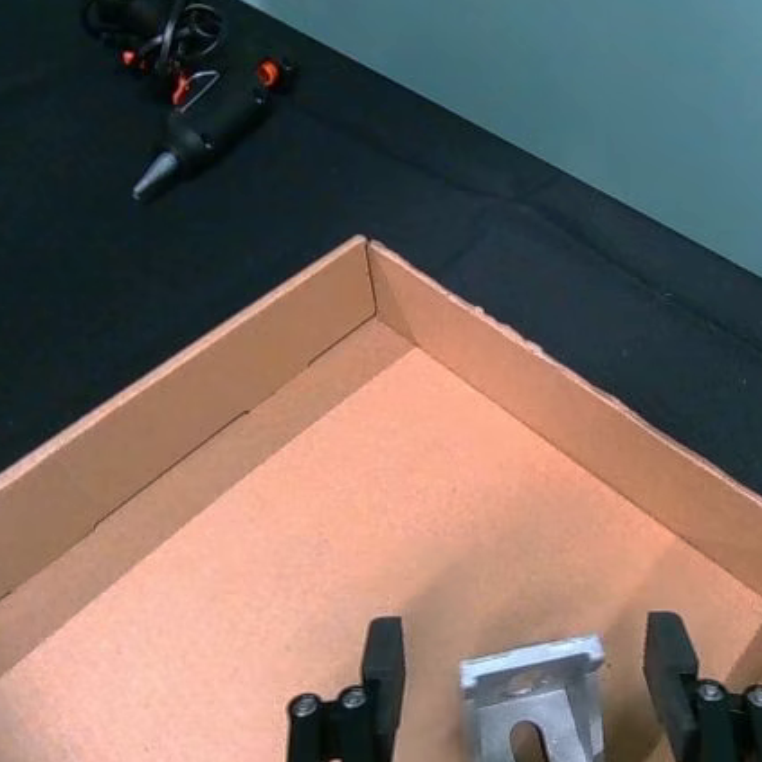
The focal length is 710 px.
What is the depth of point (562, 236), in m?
0.321
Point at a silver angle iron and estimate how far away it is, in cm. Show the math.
Position in the image: (528, 726)
Edges: (466, 716), (601, 709)
Apparent span = sqrt((601 - 466)**2 + (716 - 709)**2) = 135 px
Actual span ~ 3.5 cm
Depth = focal length * actual span / apparent span = 710 * 3.5 / 135 = 18.4 cm
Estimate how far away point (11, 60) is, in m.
0.396
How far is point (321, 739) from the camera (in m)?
0.129
